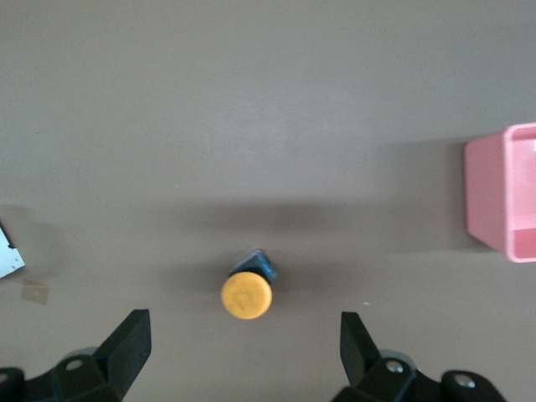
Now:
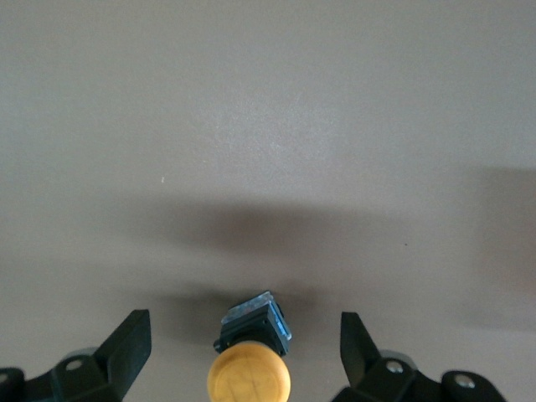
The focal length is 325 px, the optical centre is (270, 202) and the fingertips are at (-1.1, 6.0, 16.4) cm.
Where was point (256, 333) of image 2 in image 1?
[250, 269]
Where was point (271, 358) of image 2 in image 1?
[258, 280]
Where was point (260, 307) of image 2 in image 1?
[252, 258]
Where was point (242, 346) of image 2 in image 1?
[239, 274]
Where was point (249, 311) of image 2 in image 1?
[245, 261]
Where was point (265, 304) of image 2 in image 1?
[254, 255]
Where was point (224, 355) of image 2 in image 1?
[229, 280]
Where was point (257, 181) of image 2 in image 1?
[239, 177]
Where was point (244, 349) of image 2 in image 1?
[241, 275]
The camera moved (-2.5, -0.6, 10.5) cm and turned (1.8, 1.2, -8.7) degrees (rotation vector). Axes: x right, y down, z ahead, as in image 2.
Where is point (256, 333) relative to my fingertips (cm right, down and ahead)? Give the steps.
Match in image 1: (250, 269)
Lens distortion: small
With the camera's turn undone = (250, 269) rotated by (-1.8, -1.2, 8.7) degrees = (232, 275)
Parallax in y = 275 - 333 = -58 px
Pixels from centre = 275 - 202 = 73 px
Depth = (focal length · move down - pixels from centre · move ahead) / parallax = (325 · (-0.6) - 73 · 10.5) / (-58) = (-195 - 766.5) / (-58) = -961.5 / (-58) = 16.6 cm
Right of the camera = (x - centre x) · depth / focal length = (256 - 270) · 16.6 / 325 = -0.7 cm
Down from the camera = (y - centre y) · depth / focal length = (333 - 202) · 16.6 / 325 = 6.7 cm
Offset = (right, down, depth) - fingertips = (-0.7, 6.7, 16.6) - (-1.1, 6.0, 16.4) = (0.4, 0.7, 0.2) cm
Would the fingertips close on that exact spot? yes
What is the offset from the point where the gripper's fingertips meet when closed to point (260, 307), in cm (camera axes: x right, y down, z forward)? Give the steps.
Match in image 1: (252, 258)
Lens distortion: small
With the camera's turn undone = (252, 258) rotated by (-1.8, -1.2, 8.7) degrees = (236, 265)
Parallax in y = 265 - 307 = -42 px
Pixels from centre = 265 - 202 = 63 px
Depth = (focal length · move down - pixels from centre · move ahead) / parallax = (325 · (-0.6) - 63 · 10.5) / (-42) = (-195 - 661.5) / (-42) = -856.5 / (-42) = 20.4 cm
Right of the camera = (x - centre x) · depth / focal length = (260 - 270) · 20.4 / 325 = -0.6 cm
Down from the camera = (y - centre y) · depth / focal length = (307 - 202) · 20.4 / 325 = 6.6 cm
Offset = (right, down, depth) - fingertips = (-0.6, 6.6, 20.4) - (-1.1, 6.0, 16.4) = (0.5, 0.6, 4.0) cm
Would the fingertips close on that exact spot? no
